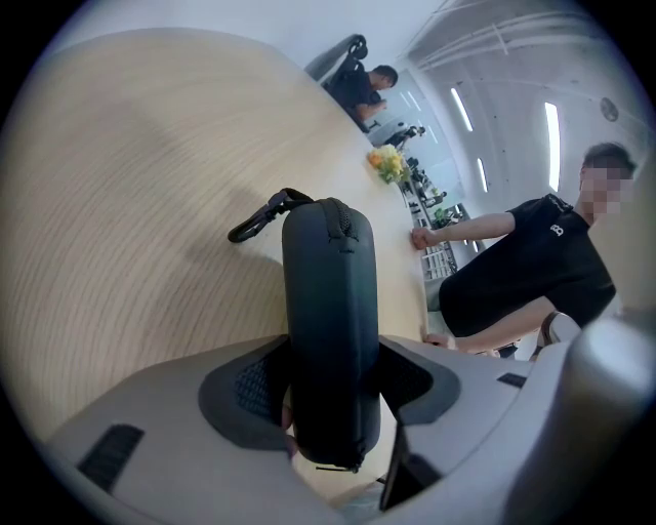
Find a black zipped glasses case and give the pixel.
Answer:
(331, 329)

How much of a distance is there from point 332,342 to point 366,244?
0.057 m

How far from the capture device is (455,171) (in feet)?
11.629

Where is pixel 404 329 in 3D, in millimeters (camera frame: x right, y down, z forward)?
(146, 136, 268)

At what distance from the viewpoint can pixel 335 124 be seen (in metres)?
0.340

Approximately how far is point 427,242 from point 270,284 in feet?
1.863

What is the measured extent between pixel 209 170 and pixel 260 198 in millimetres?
48

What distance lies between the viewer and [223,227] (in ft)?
0.313

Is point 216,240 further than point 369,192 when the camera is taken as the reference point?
No

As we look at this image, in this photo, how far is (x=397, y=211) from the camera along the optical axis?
1.594ft

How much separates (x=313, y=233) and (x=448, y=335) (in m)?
0.417

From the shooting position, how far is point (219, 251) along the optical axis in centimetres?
9.0

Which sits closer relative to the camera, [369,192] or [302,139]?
[302,139]

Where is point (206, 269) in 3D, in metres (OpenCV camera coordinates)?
(-0.075, 0.006, 0.081)

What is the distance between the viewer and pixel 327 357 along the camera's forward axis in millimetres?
75

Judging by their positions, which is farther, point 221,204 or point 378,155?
point 378,155

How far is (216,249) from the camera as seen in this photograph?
89 mm

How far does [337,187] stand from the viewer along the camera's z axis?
0.230m
